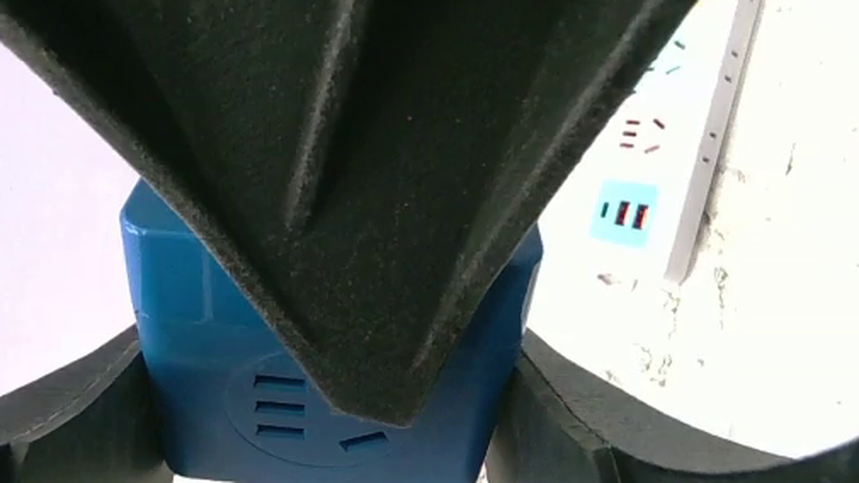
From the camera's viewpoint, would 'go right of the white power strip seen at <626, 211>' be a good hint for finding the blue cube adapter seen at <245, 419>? no
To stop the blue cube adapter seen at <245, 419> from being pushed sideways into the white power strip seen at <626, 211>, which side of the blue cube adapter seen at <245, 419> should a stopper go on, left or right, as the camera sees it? right
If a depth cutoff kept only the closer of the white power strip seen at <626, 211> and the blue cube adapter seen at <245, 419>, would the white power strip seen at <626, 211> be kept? no
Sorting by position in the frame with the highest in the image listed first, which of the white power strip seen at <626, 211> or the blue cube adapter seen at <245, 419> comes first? the white power strip
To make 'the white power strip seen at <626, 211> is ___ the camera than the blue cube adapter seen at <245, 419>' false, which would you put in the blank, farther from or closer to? closer to
